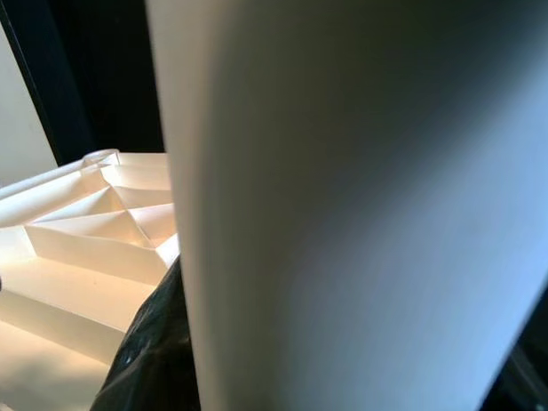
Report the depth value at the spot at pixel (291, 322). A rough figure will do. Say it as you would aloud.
Fifty-four millimetres
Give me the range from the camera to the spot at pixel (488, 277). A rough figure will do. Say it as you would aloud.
Fifty-three millimetres
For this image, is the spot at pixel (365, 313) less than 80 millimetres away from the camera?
Yes
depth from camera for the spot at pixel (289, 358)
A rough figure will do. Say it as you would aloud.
Fifty-seven millimetres
